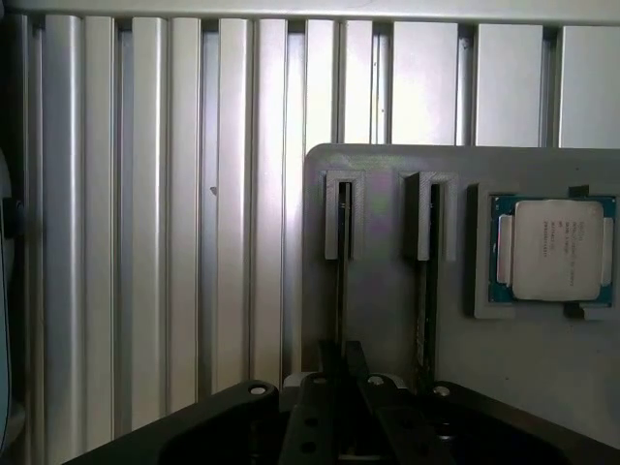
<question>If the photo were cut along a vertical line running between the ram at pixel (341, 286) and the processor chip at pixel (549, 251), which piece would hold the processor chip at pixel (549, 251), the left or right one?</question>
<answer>right</answer>
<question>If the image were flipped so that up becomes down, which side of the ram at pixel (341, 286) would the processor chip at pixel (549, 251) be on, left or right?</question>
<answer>right</answer>
